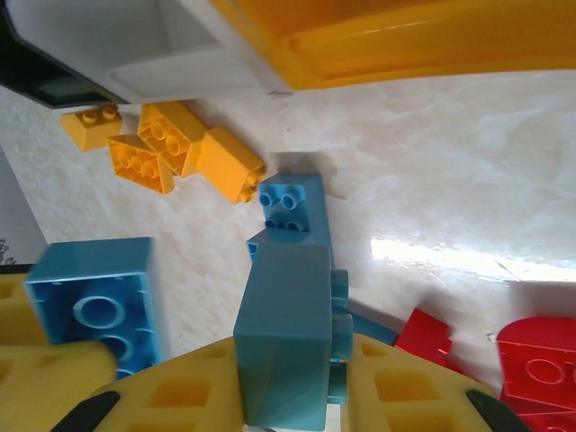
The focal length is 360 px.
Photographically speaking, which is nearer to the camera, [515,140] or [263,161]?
[515,140]

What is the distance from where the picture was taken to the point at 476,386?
0.213ft

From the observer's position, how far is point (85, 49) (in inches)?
7.64

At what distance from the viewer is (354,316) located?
226mm

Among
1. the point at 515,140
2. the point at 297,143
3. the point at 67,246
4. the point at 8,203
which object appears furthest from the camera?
the point at 8,203

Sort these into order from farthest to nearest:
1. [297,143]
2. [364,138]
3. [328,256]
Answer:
[297,143] > [364,138] > [328,256]

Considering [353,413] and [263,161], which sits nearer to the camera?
[353,413]

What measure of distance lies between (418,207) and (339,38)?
0.299 ft

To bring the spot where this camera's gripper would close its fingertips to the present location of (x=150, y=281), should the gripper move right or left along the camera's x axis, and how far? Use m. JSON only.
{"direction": "left", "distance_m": 0.041}

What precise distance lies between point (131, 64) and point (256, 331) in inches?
6.75

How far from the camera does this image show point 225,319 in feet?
1.074

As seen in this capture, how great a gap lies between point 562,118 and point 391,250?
0.311ft

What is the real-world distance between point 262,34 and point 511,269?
0.145m

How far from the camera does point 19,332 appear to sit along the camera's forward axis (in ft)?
0.376

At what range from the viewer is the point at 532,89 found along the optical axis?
0.128m

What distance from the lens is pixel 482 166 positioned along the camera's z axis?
5.83 inches

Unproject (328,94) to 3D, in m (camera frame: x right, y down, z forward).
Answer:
(0.020, -0.062, 0.176)

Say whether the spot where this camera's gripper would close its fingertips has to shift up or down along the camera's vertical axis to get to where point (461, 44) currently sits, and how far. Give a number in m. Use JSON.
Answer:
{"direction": "up", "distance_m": 0.086}

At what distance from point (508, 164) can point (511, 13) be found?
2.75 inches

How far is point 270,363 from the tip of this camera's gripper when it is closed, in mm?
22

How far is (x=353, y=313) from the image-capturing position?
0.746 ft

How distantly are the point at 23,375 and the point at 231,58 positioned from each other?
130mm

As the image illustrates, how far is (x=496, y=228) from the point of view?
156mm

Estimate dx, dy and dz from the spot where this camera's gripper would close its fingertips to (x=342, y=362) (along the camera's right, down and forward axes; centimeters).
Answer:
(1.2, -0.3, -1.4)

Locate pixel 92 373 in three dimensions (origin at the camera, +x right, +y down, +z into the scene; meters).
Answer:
(-0.059, 0.047, 0.106)

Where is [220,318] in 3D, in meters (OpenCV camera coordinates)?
(-0.064, 0.092, 0.332)

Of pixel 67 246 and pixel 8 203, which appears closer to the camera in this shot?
pixel 67 246
